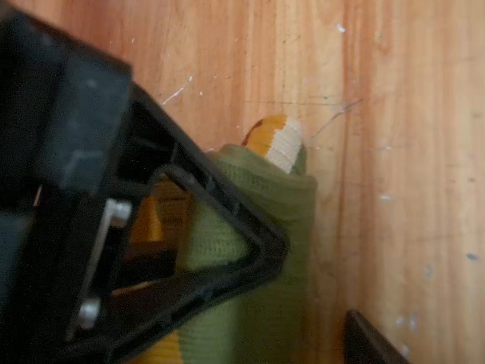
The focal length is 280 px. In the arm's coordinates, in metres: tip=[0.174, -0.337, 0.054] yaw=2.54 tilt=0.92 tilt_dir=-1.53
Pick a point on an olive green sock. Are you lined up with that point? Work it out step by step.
Olive green sock: at (251, 315)
Where the gripper would land if lowered vertically: (217, 328)
Offset right in the picture ≈ 0.006 m
Offset up in the picture ≈ 0.003 m
Picture right, in the arm's axes = (cos(yaw), sin(yaw)) = (cos(2.54), sin(2.54)) = (-0.824, 0.566)
Picture up, in the arm's axes = (-sin(yaw), cos(yaw)) = (-0.566, -0.824)
Move = offset right × picture right + offset up × picture up = 0.006 × (-0.824, 0.566) + 0.003 × (-0.566, -0.824) = (-0.007, 0.001) m
Target = tip + move = (0.174, -0.337) + (-0.007, 0.001) = (0.167, -0.336) m
Length of the move = √((-0.007)² + 0.001²) = 0.007 m
Lined up (within 0.02 m)? 0.007 < 0.02, so yes
